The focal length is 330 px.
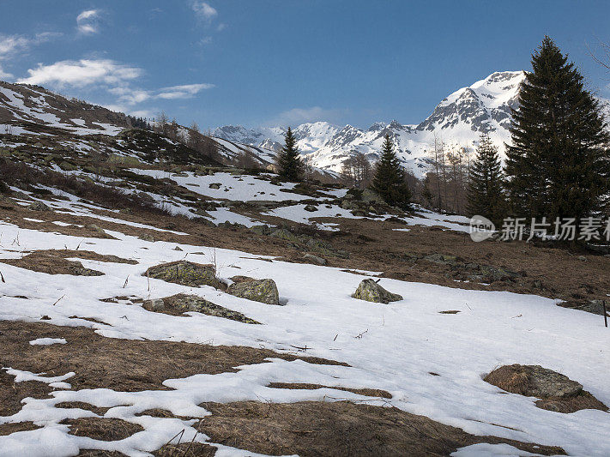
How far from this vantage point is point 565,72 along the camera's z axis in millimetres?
22250

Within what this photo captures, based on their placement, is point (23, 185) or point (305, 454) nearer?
point (305, 454)

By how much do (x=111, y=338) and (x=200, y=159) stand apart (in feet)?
238

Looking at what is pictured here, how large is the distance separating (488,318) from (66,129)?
9447 cm

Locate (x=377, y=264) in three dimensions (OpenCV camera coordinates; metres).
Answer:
(3.30, 1.65, 15.09)

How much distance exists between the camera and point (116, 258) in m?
8.80

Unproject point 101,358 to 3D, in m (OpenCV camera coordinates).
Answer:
(-1.98, 1.27, 3.32)

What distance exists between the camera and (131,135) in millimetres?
67972

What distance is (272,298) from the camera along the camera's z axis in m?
7.35

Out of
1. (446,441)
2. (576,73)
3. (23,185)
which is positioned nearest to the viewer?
(446,441)

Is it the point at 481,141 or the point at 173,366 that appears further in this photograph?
the point at 481,141

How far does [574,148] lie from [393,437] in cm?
2560

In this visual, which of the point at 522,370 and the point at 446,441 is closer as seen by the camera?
the point at 446,441

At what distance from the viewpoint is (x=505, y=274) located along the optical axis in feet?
46.8

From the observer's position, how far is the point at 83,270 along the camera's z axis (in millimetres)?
7030

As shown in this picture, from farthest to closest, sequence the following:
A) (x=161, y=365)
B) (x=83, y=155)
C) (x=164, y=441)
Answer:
1. (x=83, y=155)
2. (x=161, y=365)
3. (x=164, y=441)

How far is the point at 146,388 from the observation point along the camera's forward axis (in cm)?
286

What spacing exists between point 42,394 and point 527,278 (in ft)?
54.9

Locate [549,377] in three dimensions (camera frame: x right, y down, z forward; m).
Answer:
(3.27, 1.99, 4.33)

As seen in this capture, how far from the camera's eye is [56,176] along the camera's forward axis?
2217 centimetres

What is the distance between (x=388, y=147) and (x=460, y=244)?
85.2 ft

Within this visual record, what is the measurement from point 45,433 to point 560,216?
26.6m

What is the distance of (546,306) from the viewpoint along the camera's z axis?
9.66 metres
